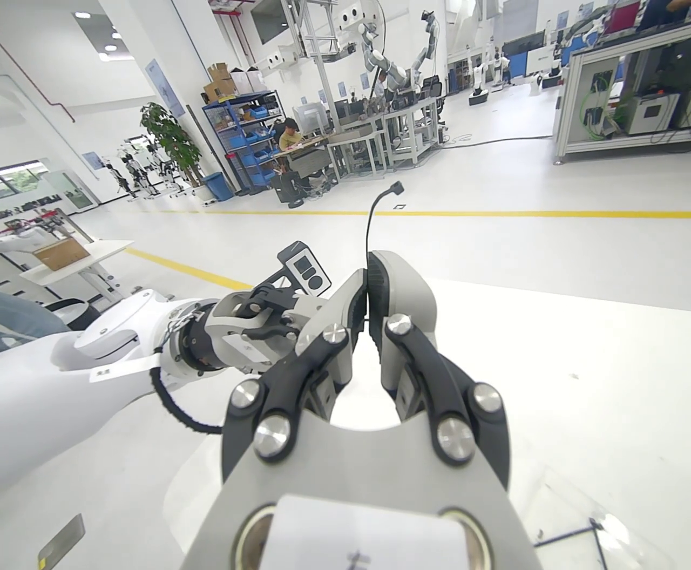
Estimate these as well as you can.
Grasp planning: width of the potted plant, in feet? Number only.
1.8
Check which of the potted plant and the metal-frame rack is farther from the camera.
potted plant
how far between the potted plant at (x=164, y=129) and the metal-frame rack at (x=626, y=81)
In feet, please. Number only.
21.3
